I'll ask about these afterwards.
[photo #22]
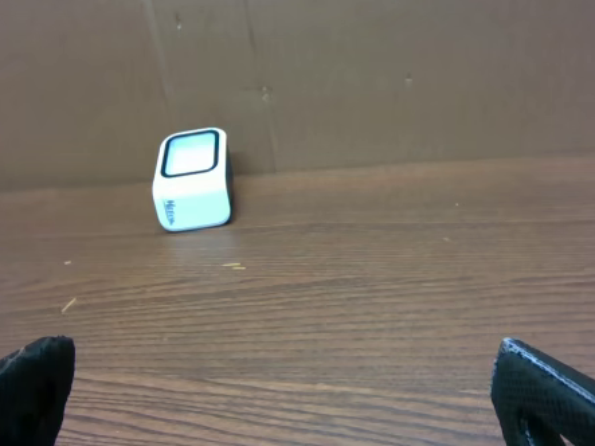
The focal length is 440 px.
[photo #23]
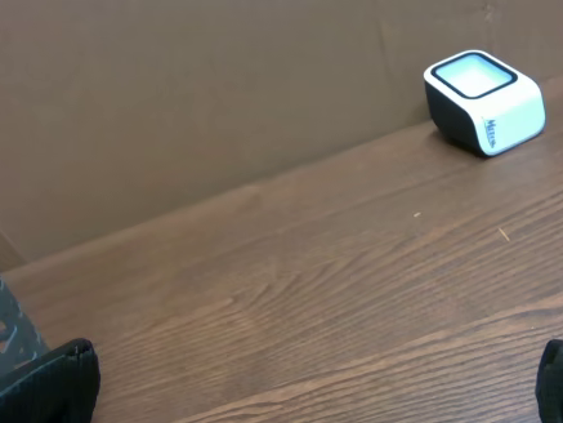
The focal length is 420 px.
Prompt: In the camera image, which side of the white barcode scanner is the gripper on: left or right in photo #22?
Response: right

